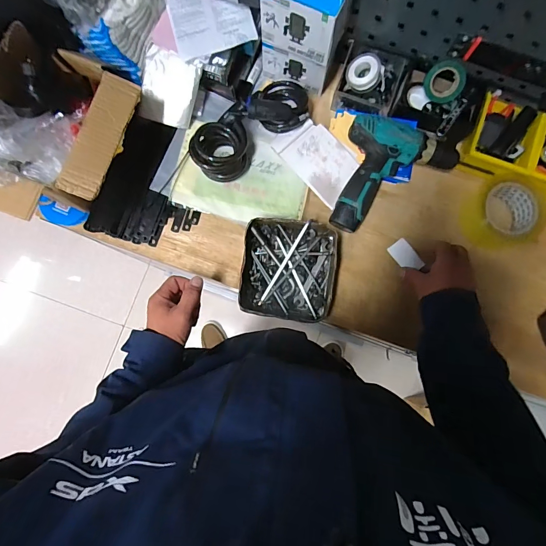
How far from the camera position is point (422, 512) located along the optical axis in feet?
0.75

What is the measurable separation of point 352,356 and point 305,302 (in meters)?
0.92

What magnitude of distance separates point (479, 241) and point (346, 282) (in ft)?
0.80

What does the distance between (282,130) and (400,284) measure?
0.35 meters

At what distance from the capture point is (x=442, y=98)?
596mm

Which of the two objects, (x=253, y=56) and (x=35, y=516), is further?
(x=253, y=56)

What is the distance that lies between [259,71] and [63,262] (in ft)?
4.11

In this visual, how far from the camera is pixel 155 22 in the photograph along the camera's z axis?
559 millimetres

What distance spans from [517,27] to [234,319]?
4.077 feet

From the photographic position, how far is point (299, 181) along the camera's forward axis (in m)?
0.63

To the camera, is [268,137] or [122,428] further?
[268,137]

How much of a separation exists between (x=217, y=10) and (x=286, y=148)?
0.24 meters

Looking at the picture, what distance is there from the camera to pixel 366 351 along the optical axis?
1.40m

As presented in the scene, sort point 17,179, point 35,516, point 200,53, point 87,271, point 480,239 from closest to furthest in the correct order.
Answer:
point 35,516, point 17,179, point 200,53, point 480,239, point 87,271

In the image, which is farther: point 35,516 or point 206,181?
point 206,181

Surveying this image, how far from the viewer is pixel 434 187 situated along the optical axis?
2.082ft

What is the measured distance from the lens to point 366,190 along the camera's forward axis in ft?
1.90

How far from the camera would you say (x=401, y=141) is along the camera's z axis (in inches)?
22.73

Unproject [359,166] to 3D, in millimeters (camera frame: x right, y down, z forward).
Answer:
(149, -184, 604)

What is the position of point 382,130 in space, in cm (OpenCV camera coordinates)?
(18.0, -23.6, 57.9)

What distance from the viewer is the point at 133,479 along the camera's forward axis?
0.726ft

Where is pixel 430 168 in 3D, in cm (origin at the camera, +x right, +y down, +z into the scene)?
(28.4, -18.9, 63.5)

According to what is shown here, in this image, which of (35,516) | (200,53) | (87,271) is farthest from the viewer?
(87,271)
